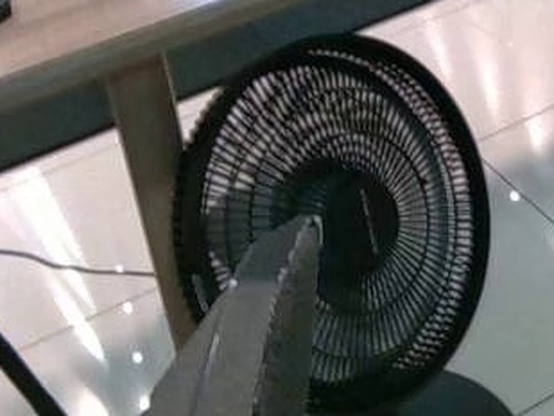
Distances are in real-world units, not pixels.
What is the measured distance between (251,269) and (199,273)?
0.463 metres

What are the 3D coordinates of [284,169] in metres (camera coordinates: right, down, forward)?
(0.007, -0.031, 0.581)

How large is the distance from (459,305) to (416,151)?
14.1cm

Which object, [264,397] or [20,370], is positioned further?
[20,370]

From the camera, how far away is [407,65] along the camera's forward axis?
24.59 inches

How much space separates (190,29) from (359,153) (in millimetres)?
236

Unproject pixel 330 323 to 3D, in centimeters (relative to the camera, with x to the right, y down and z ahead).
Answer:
(4.4, 9.2, 59.7)

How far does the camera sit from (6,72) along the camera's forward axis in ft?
1.304

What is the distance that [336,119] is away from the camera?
0.597m

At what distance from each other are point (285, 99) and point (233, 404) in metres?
0.518

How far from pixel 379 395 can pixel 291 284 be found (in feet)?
1.754

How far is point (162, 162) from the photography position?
21.98 inches

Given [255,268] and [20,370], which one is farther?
[20,370]

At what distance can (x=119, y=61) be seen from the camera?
0.405m

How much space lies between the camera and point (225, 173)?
0.561 meters

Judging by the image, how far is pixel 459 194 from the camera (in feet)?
2.125

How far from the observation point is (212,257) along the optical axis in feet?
1.836

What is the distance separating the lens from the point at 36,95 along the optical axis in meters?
0.408

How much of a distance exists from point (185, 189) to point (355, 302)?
0.169 m

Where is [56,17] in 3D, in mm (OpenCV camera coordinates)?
(-128, -113, 444)

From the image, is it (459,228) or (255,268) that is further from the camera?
(459,228)
